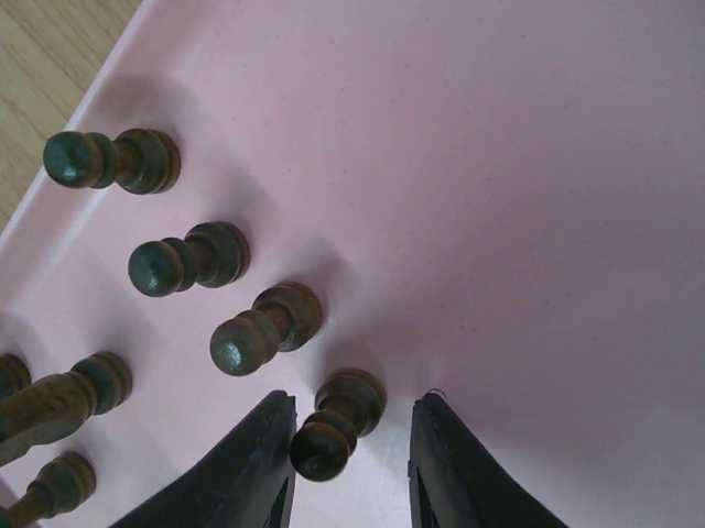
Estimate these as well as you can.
Prompt: Pick the farther one: the spot at <467, 66> or the spot at <88, 476>.
Response: spot at <88, 476>

Prompt: Could you check which is nearer to the camera, the spot at <45, 320> or the spot at <553, 128>?
Response: spot at <553, 128>

Prompt: How far is it from the spot at <45, 320> over to the pink tray at <552, 164> in centimetres? Digits only.
Response: 14.5

Prompt: Which one is less deep in the scene, the spot at <29, 336> or the spot at <322, 422>?
Response: spot at <322, 422>

Prompt: what is distance of the pink tray at <552, 164> to the camera
(in centimetres) Digits only.
Response: 8.3

